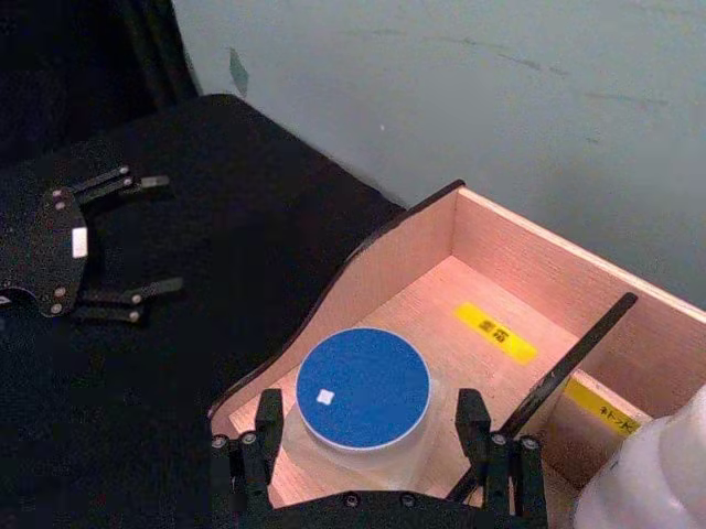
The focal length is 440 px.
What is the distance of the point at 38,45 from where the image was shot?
0.66 meters

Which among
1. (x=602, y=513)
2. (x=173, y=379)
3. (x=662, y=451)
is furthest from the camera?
(x=173, y=379)

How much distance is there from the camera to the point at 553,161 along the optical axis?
0.29 meters

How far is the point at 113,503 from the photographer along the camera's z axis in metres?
0.28

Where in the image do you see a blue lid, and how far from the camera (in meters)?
[363,388], 0.167 meters

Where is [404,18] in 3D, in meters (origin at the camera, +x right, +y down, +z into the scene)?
(0.042, -0.192, 0.335)

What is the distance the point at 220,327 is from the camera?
0.38 metres

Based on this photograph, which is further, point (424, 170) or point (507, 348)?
point (424, 170)

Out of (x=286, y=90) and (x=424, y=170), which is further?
(x=286, y=90)

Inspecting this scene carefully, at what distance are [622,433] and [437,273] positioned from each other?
0.14 meters

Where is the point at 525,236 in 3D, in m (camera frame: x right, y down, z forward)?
(0.093, -0.015, 0.231)

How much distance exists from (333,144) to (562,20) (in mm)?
323

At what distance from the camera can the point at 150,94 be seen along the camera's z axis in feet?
2.61

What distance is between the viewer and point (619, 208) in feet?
0.89

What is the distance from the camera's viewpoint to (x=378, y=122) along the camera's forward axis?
0.43m

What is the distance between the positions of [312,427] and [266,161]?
0.45m

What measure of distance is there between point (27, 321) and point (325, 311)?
0.34m

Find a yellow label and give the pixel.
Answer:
[495,332]

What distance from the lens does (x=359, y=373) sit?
0.17 metres
